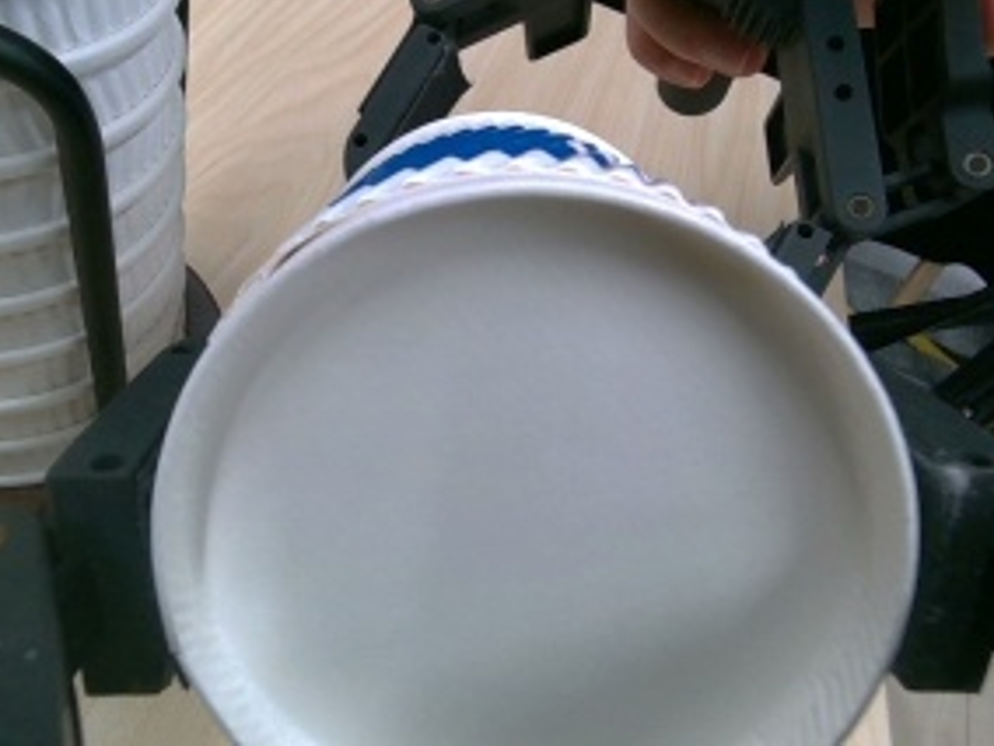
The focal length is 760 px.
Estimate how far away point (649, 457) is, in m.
0.065
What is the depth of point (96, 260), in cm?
12.4
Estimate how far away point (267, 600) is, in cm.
7.2
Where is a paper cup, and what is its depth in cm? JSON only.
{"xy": [537, 495], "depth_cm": 6.7}
